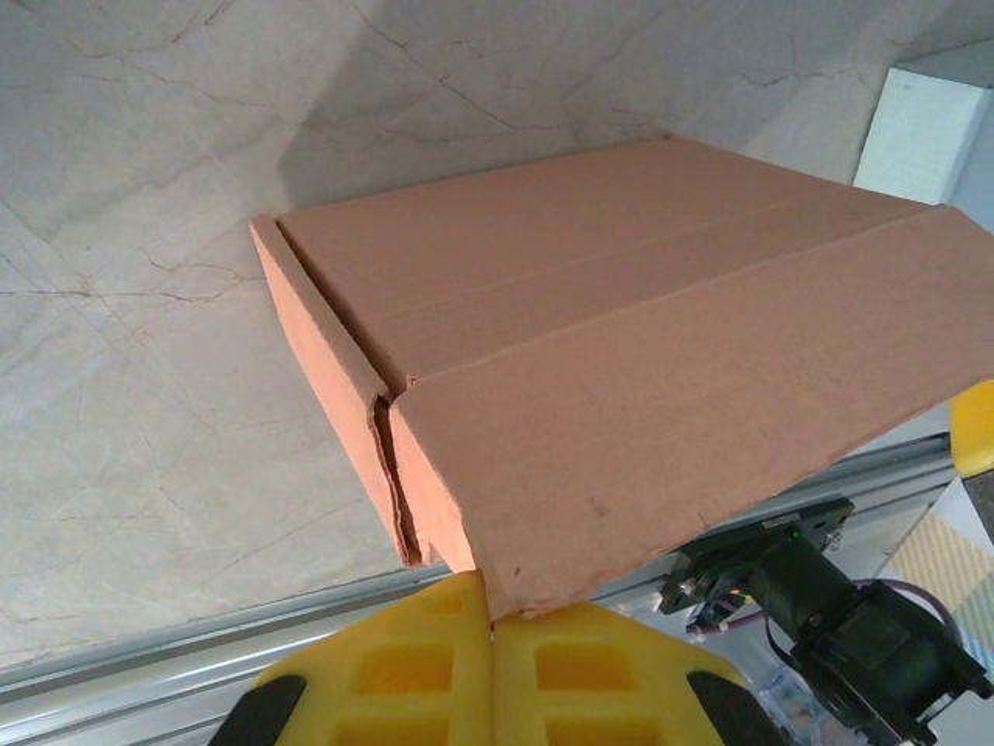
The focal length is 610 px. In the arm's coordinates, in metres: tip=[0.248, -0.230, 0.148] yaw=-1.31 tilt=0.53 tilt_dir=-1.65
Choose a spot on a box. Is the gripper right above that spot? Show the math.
Box: at (570, 358)
Going straight down, the gripper lands at: (438, 518)
Error right in the picture ≈ 0.029 m
Error up in the picture ≈ 0.023 m
Picture right, in the arm's axes = (cos(yaw), sin(yaw)) = (cos(-1.31), sin(-1.31)) = (0.258, -0.966)
Picture up, in the arm's axes = (-sin(yaw), cos(yaw)) = (0.966, 0.258)
Move = error right · picture right + error up · picture up = 0.029 · (0.258, -0.966) + 0.023 · (0.966, 0.258) = (0.030, -0.022) m
Goal = tip + move = (0.248, -0.230) + (0.030, -0.022) = (0.278, -0.252) m
Distance to move = √(0.030² + (-0.022)²) = 0.037 m
Lined up (within 0.02 m)? 0.037 ≥ 0.02, so no
